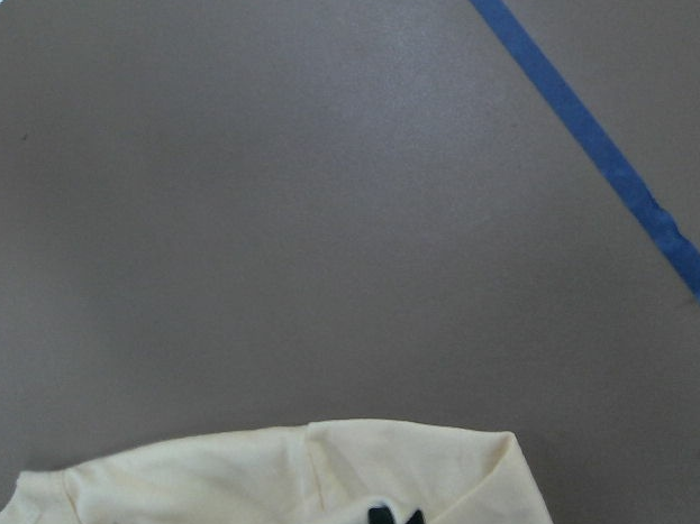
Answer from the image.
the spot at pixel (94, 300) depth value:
24.2cm
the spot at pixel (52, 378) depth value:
24.2cm
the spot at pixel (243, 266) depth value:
22.6cm
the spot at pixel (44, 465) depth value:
23.8cm
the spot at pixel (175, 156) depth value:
24.2cm
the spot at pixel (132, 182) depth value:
24.7cm
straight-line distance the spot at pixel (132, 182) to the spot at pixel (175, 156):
2.5cm
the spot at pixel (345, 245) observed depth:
21.6cm
